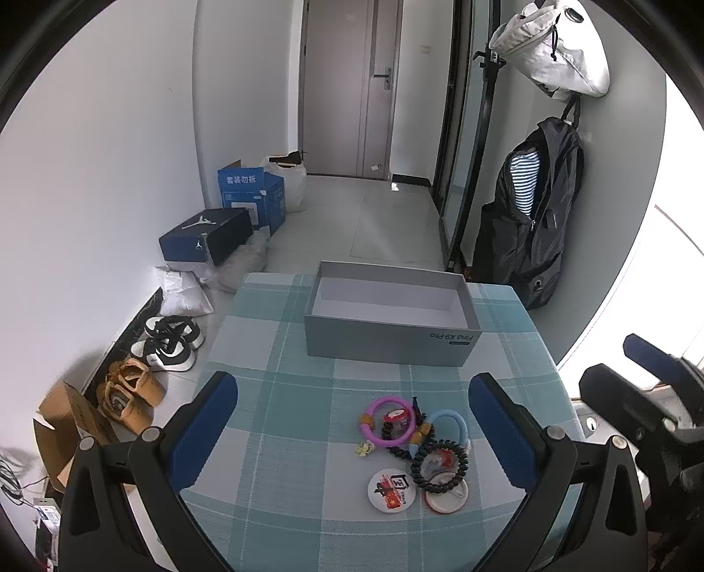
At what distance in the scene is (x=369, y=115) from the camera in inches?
77.31

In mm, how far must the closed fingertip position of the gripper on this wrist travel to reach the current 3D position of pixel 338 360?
168

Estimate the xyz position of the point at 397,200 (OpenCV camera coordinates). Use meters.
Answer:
(0.340, -0.744, 1.920)

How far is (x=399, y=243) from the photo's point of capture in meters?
1.39

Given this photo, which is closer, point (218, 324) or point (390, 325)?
point (390, 325)

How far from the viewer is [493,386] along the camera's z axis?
8.9cm

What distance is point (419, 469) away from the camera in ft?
0.63

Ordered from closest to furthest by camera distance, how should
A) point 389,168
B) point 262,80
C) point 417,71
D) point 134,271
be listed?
point 134,271 → point 262,80 → point 417,71 → point 389,168

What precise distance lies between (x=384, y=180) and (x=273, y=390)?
7.974 feet

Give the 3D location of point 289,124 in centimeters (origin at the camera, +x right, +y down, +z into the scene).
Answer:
(-55.5, -157.6, 201.7)

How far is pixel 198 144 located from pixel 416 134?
5.888 ft

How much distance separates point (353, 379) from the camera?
27.7 centimetres

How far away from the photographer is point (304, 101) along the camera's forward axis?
192.6cm

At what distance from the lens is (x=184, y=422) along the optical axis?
0.07 meters

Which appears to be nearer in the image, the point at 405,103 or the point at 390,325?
the point at 390,325

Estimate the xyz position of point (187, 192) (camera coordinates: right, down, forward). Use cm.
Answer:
(-73.1, -47.9, 97.7)

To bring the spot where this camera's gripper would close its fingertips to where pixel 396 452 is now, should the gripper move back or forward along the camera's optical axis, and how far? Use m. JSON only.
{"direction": "forward", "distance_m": 0.084}

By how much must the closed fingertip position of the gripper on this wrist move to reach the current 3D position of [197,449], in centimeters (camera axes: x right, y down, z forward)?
(-4.9, 1.3, -6.3)

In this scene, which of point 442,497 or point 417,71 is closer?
point 442,497

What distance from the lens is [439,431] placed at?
0.766 ft

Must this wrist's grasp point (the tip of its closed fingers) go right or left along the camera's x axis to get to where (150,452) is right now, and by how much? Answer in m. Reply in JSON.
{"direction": "left", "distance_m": 0.055}

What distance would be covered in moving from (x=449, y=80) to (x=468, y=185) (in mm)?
1366

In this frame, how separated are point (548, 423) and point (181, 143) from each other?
138.5 centimetres

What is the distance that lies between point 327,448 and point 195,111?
137.4cm

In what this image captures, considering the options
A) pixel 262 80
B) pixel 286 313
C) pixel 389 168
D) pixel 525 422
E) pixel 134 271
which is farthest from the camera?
pixel 389 168

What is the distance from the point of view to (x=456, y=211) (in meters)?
1.20

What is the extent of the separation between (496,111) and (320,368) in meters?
1.10
